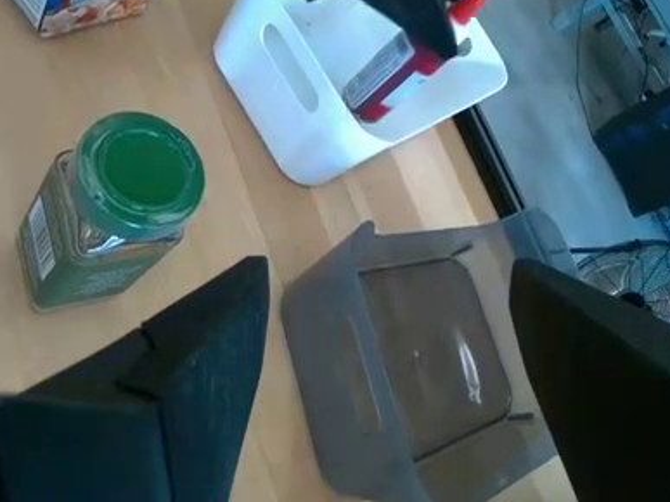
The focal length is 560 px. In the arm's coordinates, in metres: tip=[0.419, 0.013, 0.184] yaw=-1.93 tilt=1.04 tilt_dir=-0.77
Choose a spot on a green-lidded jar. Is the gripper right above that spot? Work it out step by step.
Green-lidded jar: pixel (122, 191)
Spot straight below the gripper: (116, 422)
Gap right in the image ≈ -0.037 m
Gap up in the image ≈ 0.054 m
Image right, in the arm's axes = (cos(yaw), sin(yaw)) = (cos(-1.93), sin(-1.93)) = (-0.352, -0.936)
Image up, in the arm's axes = (-sin(yaw), cos(yaw)) = (0.936, -0.352)
Move = gap right × image right + gap up × image up = -0.037 × (-0.352, -0.936) + 0.054 × (0.936, -0.352) = (0.064, 0.016) m
Target = tip + move = (0.419, 0.013) + (0.064, 0.016) = (0.483, 0.029) m
Length of the move = √(0.064² + 0.016²) = 0.066 m
Lined up (within 0.02 m)? 0.066 ≥ 0.02, so no
